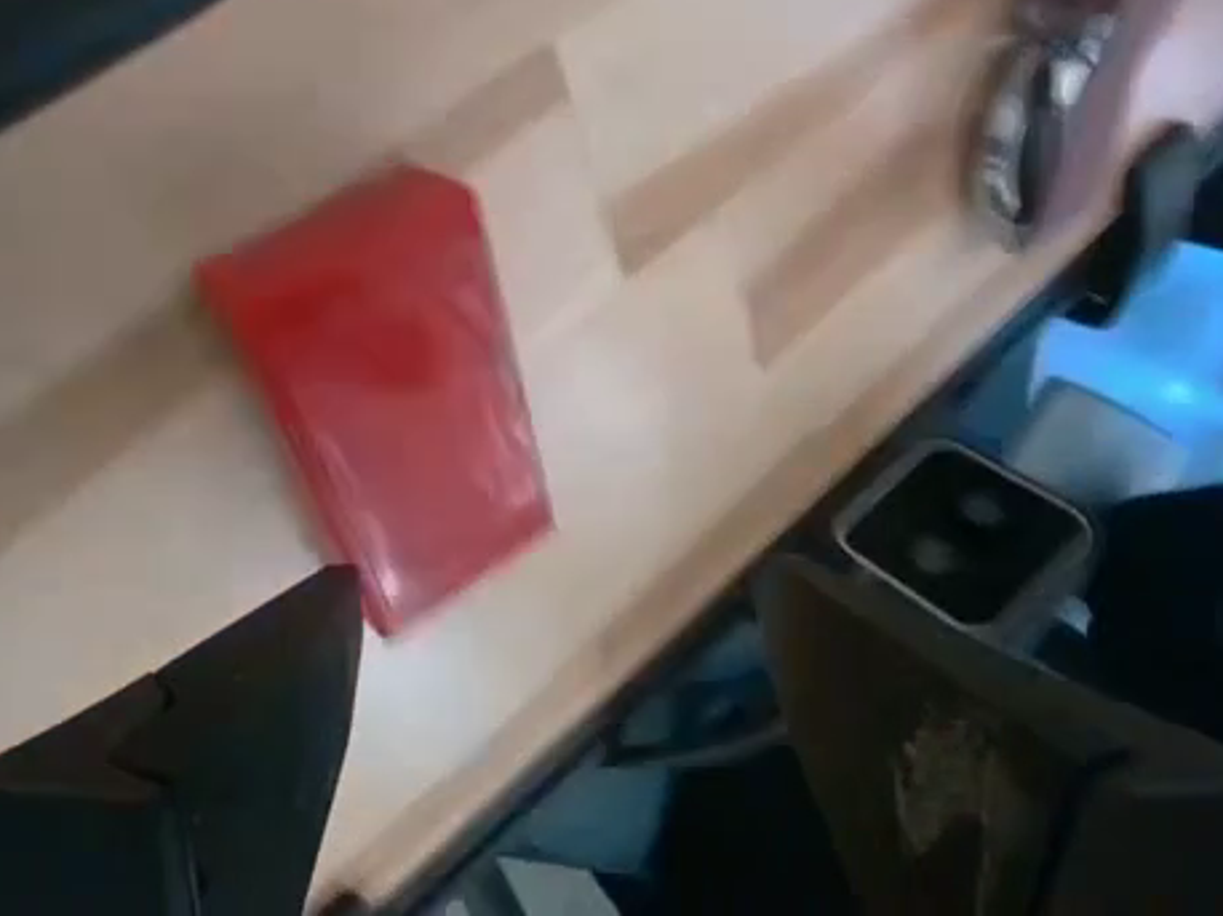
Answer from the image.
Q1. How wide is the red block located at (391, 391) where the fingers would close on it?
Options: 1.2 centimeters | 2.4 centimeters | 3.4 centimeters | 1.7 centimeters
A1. 3.4 centimeters

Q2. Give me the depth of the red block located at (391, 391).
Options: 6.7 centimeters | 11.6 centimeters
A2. 11.6 centimeters

